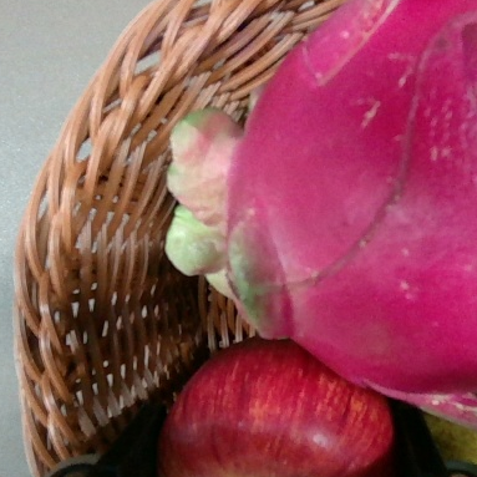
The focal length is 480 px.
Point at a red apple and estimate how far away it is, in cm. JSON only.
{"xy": [277, 448], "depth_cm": 11.6}
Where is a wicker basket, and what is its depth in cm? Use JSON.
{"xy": [97, 306], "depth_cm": 13.6}
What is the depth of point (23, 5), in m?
0.174
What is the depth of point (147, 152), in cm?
12.9
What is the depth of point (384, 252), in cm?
8.4
